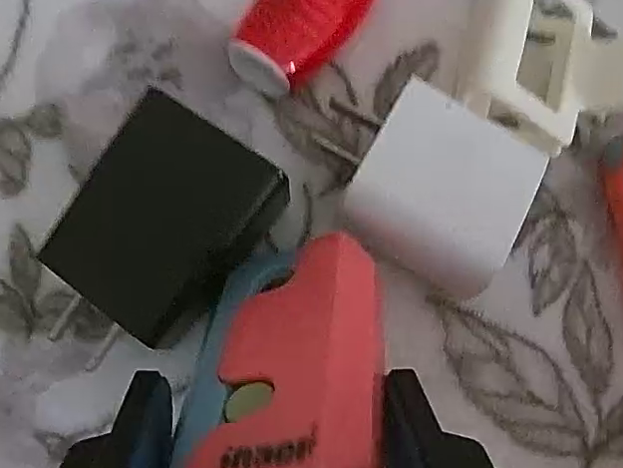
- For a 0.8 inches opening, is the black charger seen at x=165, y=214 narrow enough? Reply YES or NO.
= NO.
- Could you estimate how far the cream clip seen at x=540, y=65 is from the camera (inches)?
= 6.1
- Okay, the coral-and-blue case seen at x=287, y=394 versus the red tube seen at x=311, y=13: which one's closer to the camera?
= coral-and-blue case
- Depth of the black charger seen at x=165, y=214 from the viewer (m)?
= 0.140
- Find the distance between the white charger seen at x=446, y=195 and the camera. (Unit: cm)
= 14.1
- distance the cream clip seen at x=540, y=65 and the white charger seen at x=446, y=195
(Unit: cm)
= 5.3
